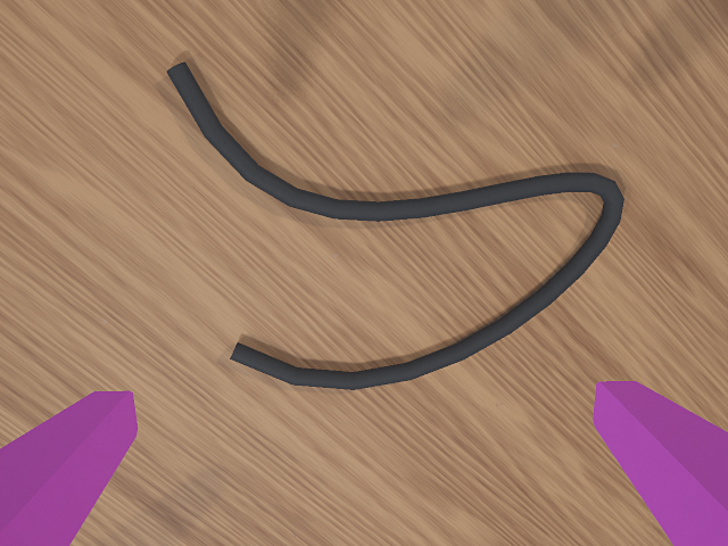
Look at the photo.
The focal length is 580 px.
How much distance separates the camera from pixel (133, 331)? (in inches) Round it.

8

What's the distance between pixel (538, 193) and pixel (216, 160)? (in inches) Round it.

4

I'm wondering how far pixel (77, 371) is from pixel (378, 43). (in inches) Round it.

6

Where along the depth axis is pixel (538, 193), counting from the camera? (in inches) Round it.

7

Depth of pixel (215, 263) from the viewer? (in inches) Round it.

7

